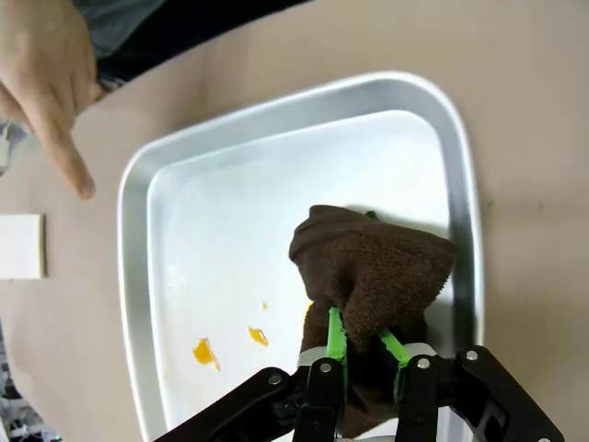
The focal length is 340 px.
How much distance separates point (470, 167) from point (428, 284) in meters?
0.079

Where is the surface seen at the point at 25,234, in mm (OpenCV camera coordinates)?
(-427, 5, 424)

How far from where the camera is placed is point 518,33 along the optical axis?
0.528 feet

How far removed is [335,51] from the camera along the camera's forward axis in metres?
0.226

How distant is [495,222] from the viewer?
0.172 m

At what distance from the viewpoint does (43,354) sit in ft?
1.530

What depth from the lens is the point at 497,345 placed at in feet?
0.546

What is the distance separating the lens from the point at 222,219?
0.868ft

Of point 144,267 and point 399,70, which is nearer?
point 399,70

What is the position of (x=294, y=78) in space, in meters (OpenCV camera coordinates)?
(0.003, -0.117, 0.241)

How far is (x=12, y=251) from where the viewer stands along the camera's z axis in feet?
1.358

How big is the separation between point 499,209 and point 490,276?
0.131 ft

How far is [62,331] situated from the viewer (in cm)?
41.3

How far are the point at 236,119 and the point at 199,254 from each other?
115mm

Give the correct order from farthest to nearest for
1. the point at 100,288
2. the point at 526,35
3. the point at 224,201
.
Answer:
the point at 100,288
the point at 224,201
the point at 526,35

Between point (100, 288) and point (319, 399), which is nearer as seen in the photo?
point (319, 399)

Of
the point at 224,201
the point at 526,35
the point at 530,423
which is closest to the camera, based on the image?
the point at 530,423

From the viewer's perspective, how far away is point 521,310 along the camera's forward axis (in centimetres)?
16.1

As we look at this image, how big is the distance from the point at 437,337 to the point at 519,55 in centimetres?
19.2

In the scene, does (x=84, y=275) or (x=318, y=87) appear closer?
(x=318, y=87)

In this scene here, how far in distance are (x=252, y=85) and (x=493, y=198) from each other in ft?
0.659

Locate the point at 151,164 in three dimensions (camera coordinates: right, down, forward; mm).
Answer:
(-129, -63, 293)

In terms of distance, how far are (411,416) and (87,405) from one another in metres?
0.499
